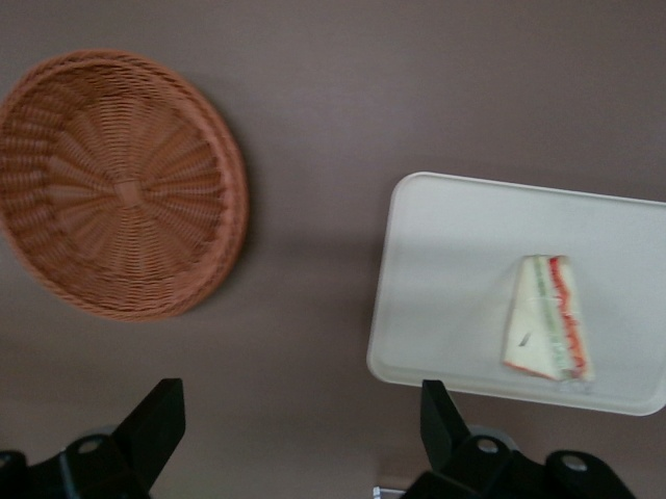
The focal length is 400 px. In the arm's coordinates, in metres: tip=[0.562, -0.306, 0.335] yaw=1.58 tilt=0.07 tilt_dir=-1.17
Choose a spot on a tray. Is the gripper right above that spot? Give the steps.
Tray: pixel (447, 270)
Spot straight below the gripper: (342, 245)
Gap right in the image ≈ 0.127 m
Gap up in the image ≈ -0.031 m
Image right, in the arm's axes = (cos(yaw), sin(yaw)) = (cos(1.58), sin(1.58)) = (-0.009, 1.000)
Image up, in the arm's axes = (-sin(yaw), cos(yaw)) = (-1.000, -0.009)
Move = gap right * image right + gap up * image up = 0.127 * (-0.009, 1.000) + (-0.031) * (-1.000, -0.009) = (0.030, 0.127) m
Target = tip + move = (0.562, -0.306) + (0.030, 0.127) = (0.592, -0.179) m
Length of the move = sqrt(0.030^2 + 0.127^2) = 0.130 m
Lined up (within 0.02 m)? 0.130 >= 0.02, so no
